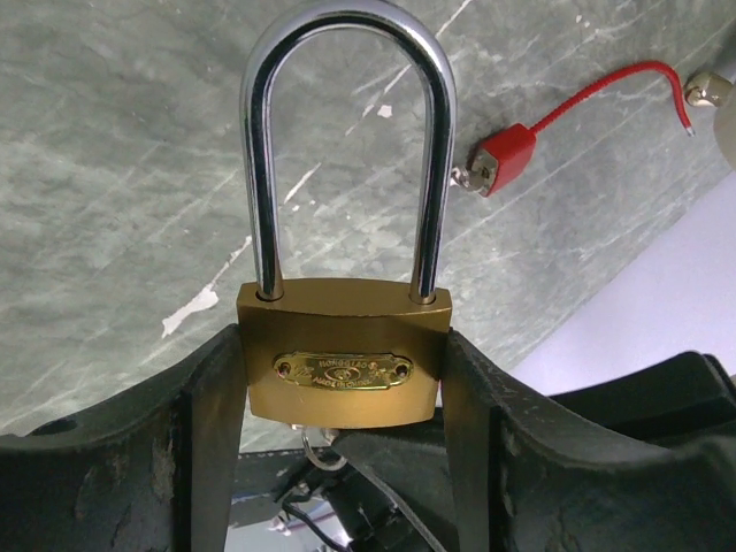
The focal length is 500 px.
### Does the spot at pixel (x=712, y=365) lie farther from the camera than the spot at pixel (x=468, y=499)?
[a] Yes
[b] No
[a]

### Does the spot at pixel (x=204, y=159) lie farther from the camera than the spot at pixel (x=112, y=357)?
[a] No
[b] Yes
[a]

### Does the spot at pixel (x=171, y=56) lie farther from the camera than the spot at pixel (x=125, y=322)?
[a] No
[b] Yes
[a]

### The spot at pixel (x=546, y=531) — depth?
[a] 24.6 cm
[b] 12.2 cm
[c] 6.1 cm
[c]

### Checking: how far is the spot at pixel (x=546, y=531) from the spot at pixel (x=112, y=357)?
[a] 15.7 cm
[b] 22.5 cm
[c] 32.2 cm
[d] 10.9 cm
[b]

